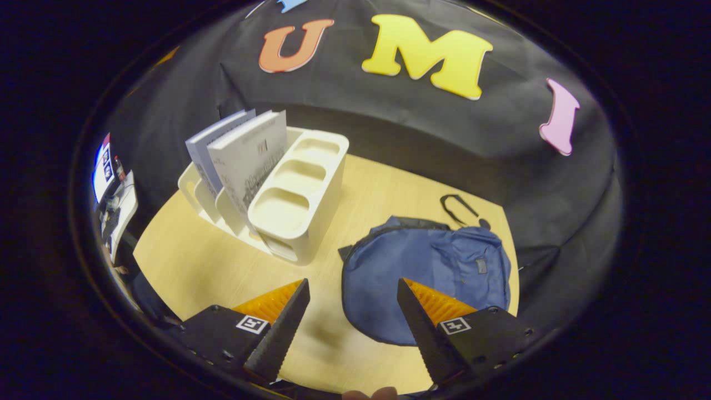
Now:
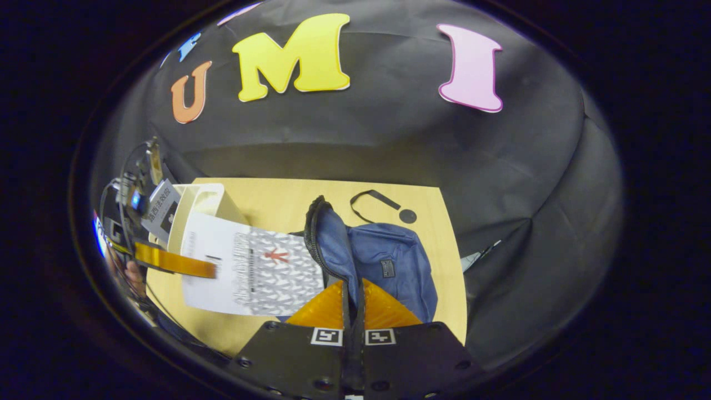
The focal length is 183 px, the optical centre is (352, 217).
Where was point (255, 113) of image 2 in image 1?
[375, 86]
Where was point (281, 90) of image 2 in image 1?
[415, 76]
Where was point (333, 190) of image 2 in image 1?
[423, 185]
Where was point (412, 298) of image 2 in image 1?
[498, 292]
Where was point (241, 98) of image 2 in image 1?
[365, 66]
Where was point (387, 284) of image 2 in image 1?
[481, 278]
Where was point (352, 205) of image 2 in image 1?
[443, 204]
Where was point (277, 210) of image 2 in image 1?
[367, 188]
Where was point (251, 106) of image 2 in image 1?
[372, 78]
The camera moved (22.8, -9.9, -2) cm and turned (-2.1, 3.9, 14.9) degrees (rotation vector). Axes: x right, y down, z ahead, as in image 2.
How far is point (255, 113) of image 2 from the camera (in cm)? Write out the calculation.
Match in image 1: (375, 86)
Lens distortion: too large to triangulate
Depth ≈ 42.1 cm
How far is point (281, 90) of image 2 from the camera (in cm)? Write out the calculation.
Match in image 1: (415, 76)
Lens distortion: too large to triangulate
Depth ≈ 36.1 cm
